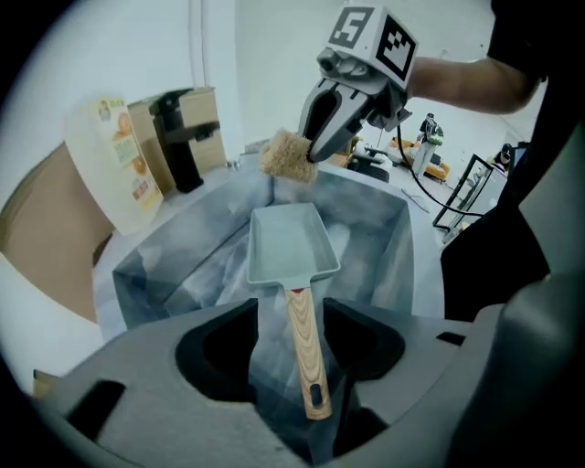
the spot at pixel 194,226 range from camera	23 centimetres
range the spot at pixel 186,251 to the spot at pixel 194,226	5 centimetres
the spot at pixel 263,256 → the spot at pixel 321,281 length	13 centimetres
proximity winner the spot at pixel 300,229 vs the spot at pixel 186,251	The spot at pixel 186,251
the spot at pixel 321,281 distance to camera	25 centimetres
